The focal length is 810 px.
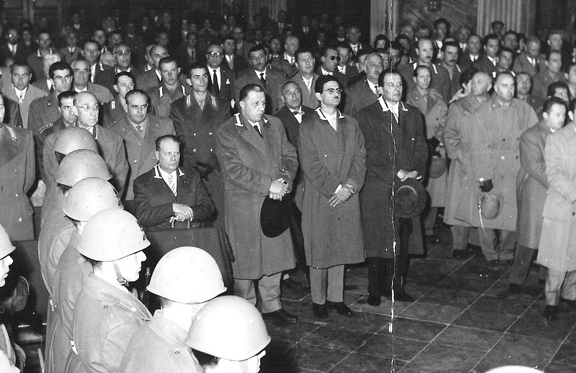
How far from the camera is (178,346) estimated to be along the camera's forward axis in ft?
10.5

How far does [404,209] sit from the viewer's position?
22.5 feet

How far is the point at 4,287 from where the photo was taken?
4.81 m

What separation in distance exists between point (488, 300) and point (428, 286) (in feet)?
1.93

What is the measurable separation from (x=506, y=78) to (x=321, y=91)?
6.76 ft

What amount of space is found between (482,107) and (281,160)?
2.27 meters

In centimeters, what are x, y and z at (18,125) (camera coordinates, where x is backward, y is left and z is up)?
(-835, 279, 64)

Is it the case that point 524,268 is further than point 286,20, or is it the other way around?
point 286,20

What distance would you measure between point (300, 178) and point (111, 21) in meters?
13.1

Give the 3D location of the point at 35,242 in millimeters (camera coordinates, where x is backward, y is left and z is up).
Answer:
(-5655, 1765, -394)

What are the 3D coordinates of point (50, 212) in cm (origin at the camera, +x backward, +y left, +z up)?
(-521, 153, -17)

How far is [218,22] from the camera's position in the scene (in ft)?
65.5

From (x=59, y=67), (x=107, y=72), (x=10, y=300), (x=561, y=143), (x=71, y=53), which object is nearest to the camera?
(x=10, y=300)

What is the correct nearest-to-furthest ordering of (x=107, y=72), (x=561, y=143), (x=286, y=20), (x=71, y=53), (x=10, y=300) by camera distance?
(x=10, y=300) → (x=561, y=143) → (x=107, y=72) → (x=71, y=53) → (x=286, y=20)

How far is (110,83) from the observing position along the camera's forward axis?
10788 millimetres

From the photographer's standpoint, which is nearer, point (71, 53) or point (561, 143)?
point (561, 143)

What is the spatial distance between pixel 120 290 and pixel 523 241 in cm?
435

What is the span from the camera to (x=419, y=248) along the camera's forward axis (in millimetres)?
7391

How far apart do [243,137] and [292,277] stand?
1.80m

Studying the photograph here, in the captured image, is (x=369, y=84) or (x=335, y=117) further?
(x=369, y=84)

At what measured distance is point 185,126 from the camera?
7.76m

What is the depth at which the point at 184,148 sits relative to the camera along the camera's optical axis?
774 cm

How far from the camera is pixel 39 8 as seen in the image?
69.4ft
